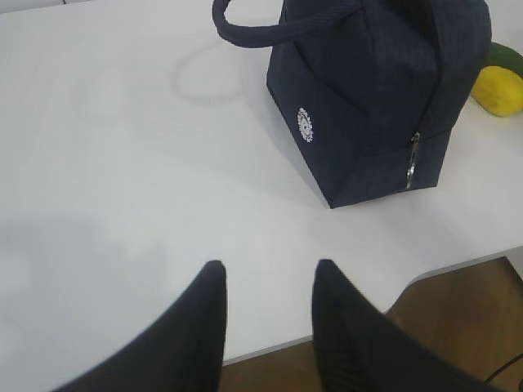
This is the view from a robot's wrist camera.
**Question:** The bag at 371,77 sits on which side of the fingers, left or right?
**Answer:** right

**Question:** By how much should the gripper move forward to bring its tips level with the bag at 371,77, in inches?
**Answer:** 7.9 inches

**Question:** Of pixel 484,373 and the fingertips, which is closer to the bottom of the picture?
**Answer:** pixel 484,373

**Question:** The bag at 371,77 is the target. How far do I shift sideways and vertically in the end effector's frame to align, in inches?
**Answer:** right by 3.0 inches; up by 1.5 inches

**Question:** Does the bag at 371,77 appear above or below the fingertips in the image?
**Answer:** above

